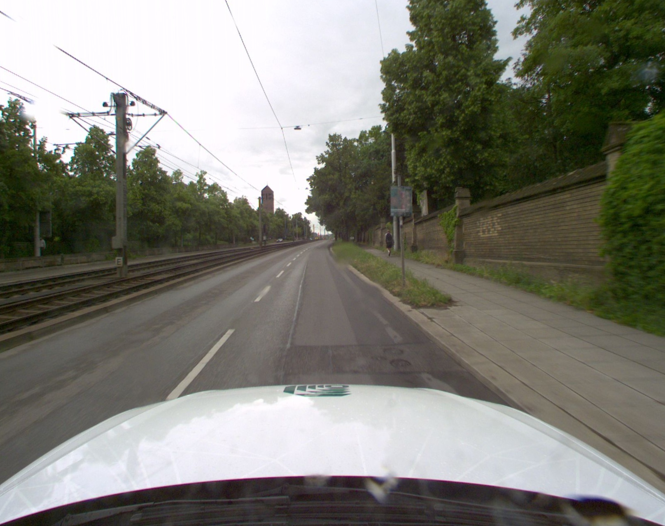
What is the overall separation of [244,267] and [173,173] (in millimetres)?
41092

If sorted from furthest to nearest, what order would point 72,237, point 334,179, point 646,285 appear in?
point 334,179 > point 72,237 > point 646,285

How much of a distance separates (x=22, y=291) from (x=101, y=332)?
9.82 m

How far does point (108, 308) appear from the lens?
345 inches

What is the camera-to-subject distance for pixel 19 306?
30.5 feet

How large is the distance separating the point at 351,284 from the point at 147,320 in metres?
7.03

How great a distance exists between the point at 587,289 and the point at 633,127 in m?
2.71

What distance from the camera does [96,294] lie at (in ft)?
40.2

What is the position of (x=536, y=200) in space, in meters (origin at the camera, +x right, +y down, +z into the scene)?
(4.83, -1.49, 9.73)

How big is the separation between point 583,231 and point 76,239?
46014 mm

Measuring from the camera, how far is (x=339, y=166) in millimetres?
58244

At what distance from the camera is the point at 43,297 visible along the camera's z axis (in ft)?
36.2

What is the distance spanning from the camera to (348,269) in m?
19.0

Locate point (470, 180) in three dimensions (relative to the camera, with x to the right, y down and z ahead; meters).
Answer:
(6.67, -4.01, 19.59)

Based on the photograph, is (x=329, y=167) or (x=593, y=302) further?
(x=329, y=167)

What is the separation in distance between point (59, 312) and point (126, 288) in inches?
219

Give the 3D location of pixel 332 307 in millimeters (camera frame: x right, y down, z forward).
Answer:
(-20, 965, 9023)

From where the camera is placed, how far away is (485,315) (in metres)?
7.08

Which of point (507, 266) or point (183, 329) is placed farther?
point (507, 266)

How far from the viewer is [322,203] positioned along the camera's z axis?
5469 centimetres

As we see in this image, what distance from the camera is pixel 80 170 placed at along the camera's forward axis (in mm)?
36095

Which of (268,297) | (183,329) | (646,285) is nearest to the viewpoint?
(646,285)

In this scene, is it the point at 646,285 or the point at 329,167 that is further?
the point at 329,167
